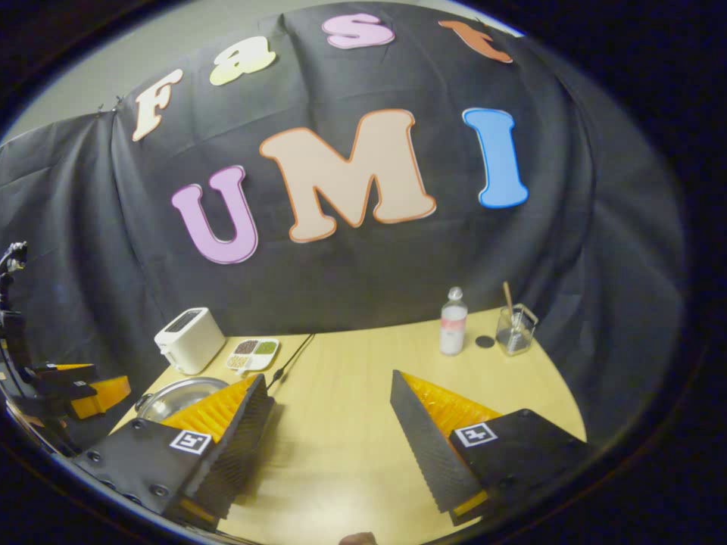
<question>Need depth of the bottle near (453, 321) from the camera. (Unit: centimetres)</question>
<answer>51.5</answer>
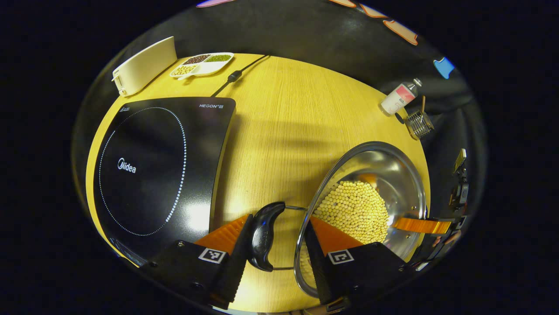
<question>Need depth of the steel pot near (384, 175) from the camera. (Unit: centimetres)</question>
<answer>18.6</answer>
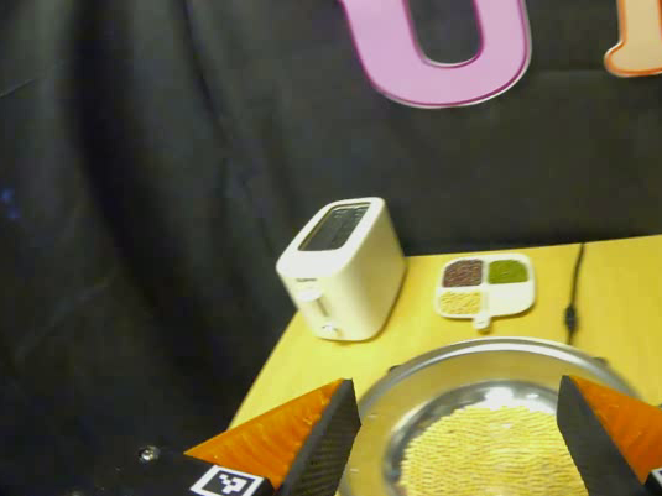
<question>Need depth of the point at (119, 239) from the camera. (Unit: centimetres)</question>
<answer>59.7</answer>
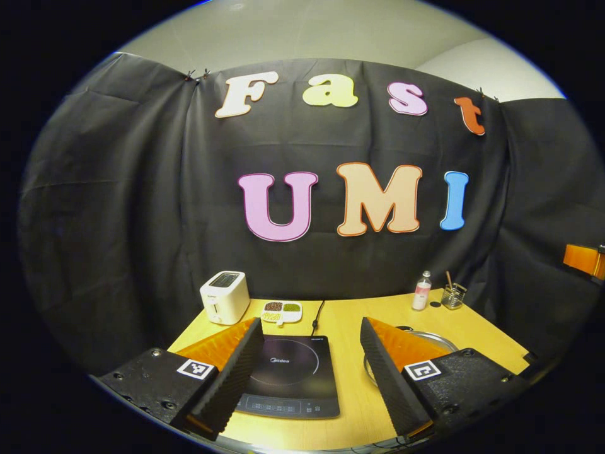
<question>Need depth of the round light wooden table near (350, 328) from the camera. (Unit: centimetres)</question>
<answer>60.1</answer>
